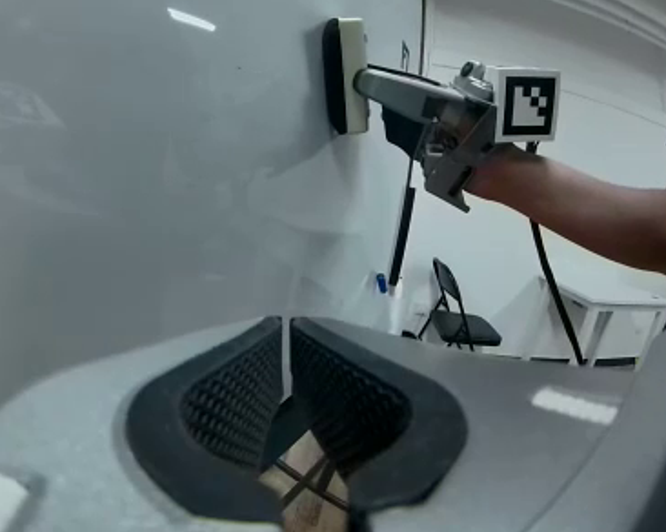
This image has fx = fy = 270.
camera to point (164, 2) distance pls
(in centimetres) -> Around 9.2 cm.
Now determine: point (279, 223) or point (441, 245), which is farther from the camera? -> Point (441, 245).
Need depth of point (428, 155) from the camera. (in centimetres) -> Around 27.2 cm.
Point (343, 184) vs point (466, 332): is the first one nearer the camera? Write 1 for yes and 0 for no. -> 1
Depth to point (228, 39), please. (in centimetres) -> Around 13.7 cm.
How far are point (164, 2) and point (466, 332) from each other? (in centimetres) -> Around 195.6 cm.
